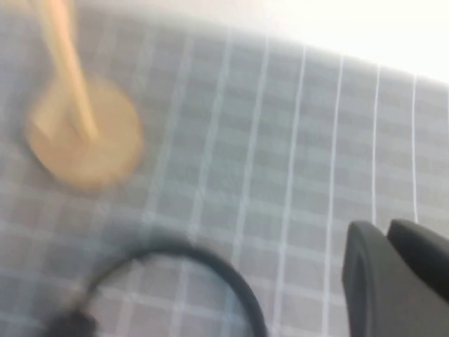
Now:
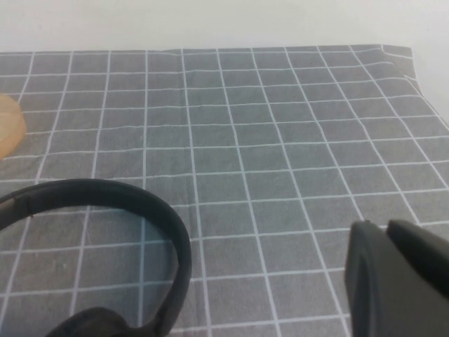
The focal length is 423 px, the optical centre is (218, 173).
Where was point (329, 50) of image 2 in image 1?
out of view
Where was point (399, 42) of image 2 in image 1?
out of view
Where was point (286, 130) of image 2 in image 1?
hidden
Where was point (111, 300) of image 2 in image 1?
out of view
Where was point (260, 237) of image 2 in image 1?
out of view
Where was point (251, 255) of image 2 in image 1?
out of view
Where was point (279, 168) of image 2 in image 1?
hidden
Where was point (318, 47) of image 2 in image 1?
out of view
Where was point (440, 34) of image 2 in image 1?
out of view
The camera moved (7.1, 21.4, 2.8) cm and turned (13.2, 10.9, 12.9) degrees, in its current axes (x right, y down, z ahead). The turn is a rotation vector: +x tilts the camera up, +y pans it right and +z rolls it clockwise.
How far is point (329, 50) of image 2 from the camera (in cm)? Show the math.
In image 1: out of view, so can't triangulate
Depth by eye ≈ 62.0 cm
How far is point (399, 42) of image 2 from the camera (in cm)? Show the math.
In image 1: out of view, so can't triangulate
Depth by eye ≈ 63.6 cm
